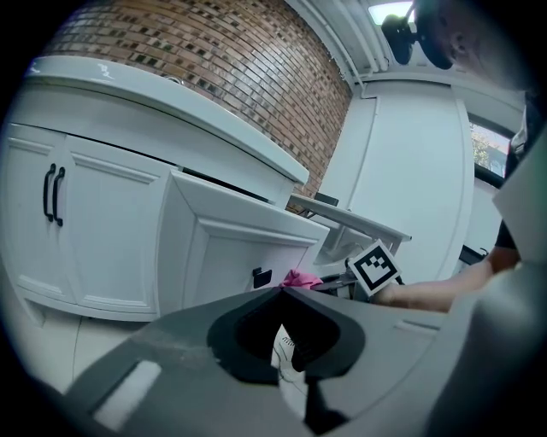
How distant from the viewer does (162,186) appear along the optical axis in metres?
0.219

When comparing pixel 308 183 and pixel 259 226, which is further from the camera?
pixel 308 183

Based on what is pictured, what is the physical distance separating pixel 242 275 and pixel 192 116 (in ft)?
0.985

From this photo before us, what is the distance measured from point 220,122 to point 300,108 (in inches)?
38.74

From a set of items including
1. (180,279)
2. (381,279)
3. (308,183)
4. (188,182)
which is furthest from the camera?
(308,183)

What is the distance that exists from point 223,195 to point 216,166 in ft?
0.708

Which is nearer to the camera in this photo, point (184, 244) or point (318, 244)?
point (184, 244)

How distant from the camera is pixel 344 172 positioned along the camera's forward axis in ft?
3.872

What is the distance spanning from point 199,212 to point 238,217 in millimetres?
40

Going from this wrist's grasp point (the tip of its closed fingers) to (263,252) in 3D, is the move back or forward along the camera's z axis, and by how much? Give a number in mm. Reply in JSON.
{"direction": "forward", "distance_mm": 75}

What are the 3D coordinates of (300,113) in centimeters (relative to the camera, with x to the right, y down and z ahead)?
(19.2, -86.2, 85.5)

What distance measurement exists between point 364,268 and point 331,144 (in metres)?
1.440

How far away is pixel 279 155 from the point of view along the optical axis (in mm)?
330

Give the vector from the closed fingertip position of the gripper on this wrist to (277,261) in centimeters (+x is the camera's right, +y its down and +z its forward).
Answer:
(-0.7, 1.7, 10.6)

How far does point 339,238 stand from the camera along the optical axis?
1.068m

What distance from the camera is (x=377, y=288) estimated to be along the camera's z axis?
15.0 cm

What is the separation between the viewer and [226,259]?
0.488 feet

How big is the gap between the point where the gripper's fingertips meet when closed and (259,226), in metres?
0.072

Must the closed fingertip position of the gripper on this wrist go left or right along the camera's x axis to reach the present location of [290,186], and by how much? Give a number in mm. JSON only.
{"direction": "right", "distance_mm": 39}

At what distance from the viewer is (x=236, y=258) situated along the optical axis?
0.158 m

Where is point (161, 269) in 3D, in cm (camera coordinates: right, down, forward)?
(-11.5, 4.9, 9.9)

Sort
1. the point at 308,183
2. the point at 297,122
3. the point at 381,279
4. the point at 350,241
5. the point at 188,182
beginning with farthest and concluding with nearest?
the point at 308,183 > the point at 350,241 > the point at 297,122 > the point at 381,279 > the point at 188,182

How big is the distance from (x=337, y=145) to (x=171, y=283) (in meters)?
1.680

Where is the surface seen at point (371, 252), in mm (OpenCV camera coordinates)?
(148, 49, 172)

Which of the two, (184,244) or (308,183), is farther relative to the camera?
(308,183)

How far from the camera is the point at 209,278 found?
0.143 meters

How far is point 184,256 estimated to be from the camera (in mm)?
112
